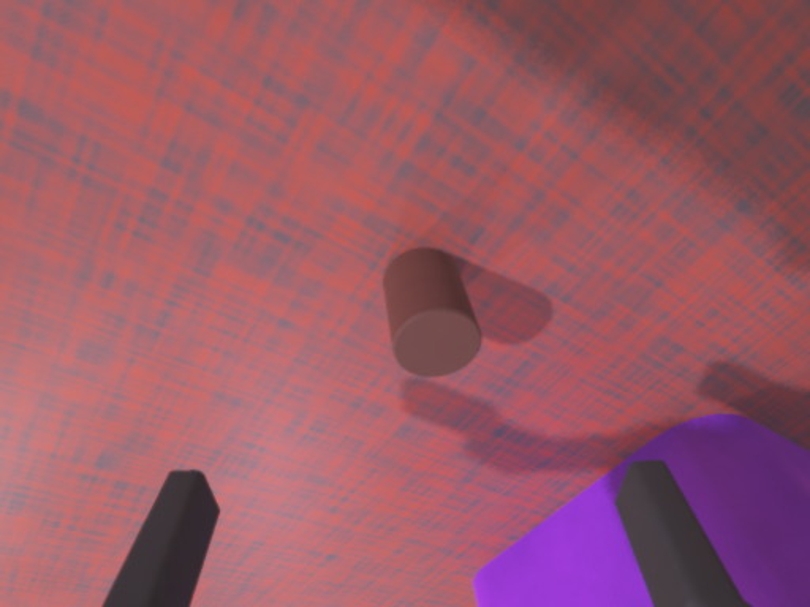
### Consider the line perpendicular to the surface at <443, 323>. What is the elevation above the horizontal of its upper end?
About 90 degrees.

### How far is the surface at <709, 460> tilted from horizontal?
About 90 degrees.

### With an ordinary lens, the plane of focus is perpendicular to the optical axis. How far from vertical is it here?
About 53 degrees.

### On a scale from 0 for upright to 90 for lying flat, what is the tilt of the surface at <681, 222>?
About 90 degrees.

